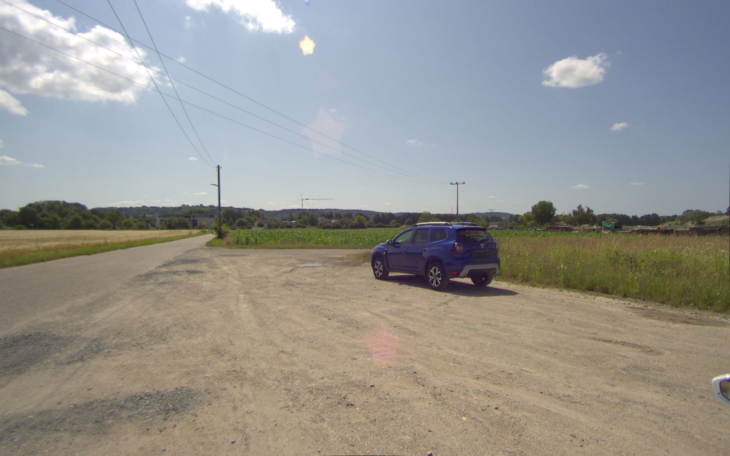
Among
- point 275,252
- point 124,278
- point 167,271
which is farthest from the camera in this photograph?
point 275,252

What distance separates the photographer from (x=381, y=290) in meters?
8.73

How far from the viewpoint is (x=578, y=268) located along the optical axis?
33.4 feet

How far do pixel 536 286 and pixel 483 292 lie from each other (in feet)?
6.88

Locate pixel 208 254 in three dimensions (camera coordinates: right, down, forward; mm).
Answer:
(-7955, 1148, 18757)

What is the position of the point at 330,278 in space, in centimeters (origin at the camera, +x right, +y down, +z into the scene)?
(-113, 139, 1137)

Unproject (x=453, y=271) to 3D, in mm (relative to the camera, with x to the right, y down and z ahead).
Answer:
(2092, 953, 9106)

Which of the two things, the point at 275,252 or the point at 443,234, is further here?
the point at 275,252

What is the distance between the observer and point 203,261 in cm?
1532

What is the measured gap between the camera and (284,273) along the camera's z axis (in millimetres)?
12281

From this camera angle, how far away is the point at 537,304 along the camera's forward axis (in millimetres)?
7331

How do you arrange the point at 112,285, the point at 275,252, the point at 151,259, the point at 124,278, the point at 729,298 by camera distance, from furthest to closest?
1. the point at 275,252
2. the point at 151,259
3. the point at 124,278
4. the point at 112,285
5. the point at 729,298

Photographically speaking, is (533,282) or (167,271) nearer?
(533,282)

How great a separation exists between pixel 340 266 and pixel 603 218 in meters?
68.3

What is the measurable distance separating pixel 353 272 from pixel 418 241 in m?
3.36

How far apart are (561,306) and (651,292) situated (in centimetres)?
285

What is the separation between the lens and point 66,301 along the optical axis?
24.2 ft

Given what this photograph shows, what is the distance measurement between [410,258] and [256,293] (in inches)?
165

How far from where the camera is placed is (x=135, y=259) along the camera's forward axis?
16027 mm

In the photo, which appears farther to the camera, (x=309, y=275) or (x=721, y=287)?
(x=309, y=275)

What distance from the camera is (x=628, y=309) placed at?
7.25 metres

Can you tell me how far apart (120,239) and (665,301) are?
3519 cm

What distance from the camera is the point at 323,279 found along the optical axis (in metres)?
11.2
